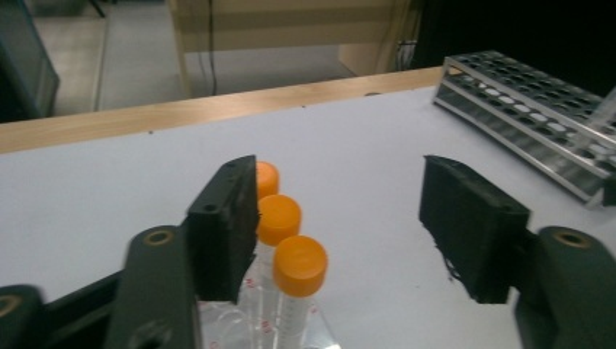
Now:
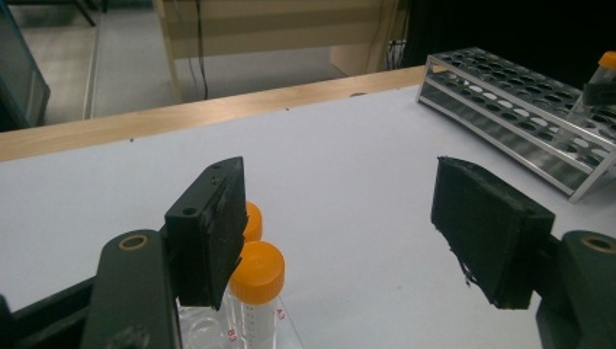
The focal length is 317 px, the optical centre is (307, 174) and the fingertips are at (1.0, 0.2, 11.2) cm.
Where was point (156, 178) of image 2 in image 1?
[176, 171]
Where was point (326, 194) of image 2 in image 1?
[343, 192]
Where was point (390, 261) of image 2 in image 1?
[407, 260]
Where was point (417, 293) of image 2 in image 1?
[435, 292]
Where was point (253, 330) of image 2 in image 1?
[289, 322]
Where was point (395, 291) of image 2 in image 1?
[414, 290]
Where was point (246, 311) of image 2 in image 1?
[285, 304]
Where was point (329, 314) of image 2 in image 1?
[350, 310]
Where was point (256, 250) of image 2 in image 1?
[299, 244]
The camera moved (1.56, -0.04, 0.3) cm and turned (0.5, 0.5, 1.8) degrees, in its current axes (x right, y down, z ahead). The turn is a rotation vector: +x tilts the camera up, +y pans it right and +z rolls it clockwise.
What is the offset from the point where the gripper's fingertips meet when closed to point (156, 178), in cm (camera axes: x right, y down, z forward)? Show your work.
Same point in image 1: (176, 171)
Lens distortion: small
Without the rotation = (176, 171) rotated by (-0.5, -0.5, -1.8) degrees = (173, 178)
Disparity in x = 173 - 156 = 17 px
Pixels from centre = 173 - 307 = -134 px
Depth = (focal length * move right - pixels from centre * move ahead) / disparity = (317 * 1.56 - (-134) * 0.3) / 17 = (494.52 - (-40.2)) / 17 = 534.72 / 17 = 31.5 cm
Right of the camera ≈ -15.2 cm
Down from the camera ≈ 0.3 cm
From the fingertips = (right, down, depth) - fingertips = (-15.2, 0.3, 31.5) - (1.0, 0.2, 11.2) = (-16.2, 0.1, 20.3) cm
Would closing now pinch that exact spot? no
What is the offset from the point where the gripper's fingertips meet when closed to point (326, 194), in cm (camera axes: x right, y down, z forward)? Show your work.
Same point in image 1: (343, 192)
Lens distortion: small
Without the rotation = (343, 192) rotated by (-0.5, -0.5, -1.8) degrees = (341, 194)
Disparity in x = 341 - 326 = 15 px
Pixels from centre = 341 - 307 = 34 px
Depth = (focal length * move right - pixels from centre * move ahead) / disparity = (317 * 1.56 - 34 * 0.3) / 15 = (494.52 - 10.2) / 15 = 484.32 / 15 = 32.3 cm
Right of the camera = (x - centre x) * depth / focal length = (326 - 307) * 32.3 / 317 = 1.9 cm
Down from the camera = (y - centre y) * depth / focal length = (194 - 174) * 32.3 / 317 = 2.0 cm
From the fingertips = (right, down, depth) - fingertips = (1.9, 2.0, 32.3) - (1.0, 0.2, 11.2) = (0.9, 1.8, 21.1) cm
Would closing now pinch that exact spot? no
